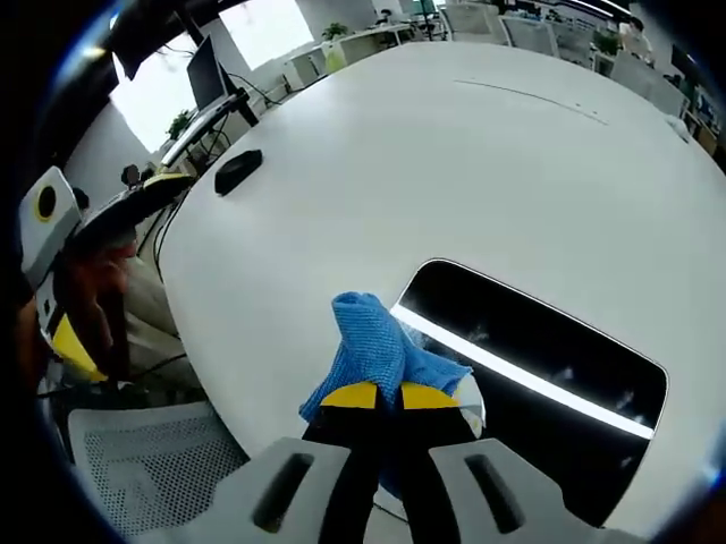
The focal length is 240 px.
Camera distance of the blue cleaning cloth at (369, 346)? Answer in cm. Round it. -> about 10 centimeters
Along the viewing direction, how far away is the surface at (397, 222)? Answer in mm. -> about 192 millimeters
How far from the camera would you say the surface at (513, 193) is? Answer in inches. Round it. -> about 7 inches
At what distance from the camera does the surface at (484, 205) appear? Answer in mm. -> about 177 millimeters
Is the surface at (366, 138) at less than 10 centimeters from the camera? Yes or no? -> no
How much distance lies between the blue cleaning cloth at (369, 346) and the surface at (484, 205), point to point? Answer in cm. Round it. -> about 15 centimeters
